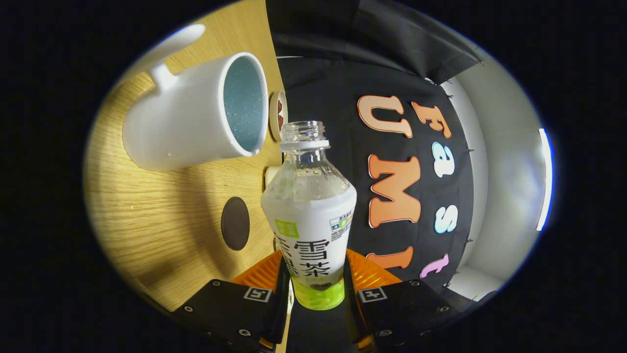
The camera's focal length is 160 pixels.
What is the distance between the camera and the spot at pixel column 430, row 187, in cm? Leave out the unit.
69.3

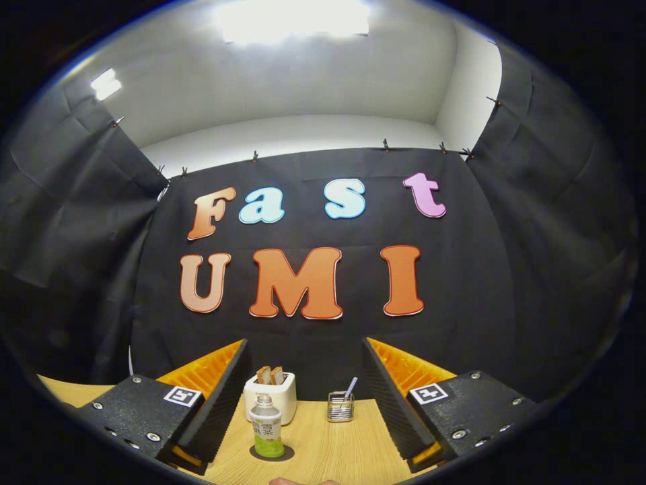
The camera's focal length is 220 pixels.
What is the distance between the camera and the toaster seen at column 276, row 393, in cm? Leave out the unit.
40.3

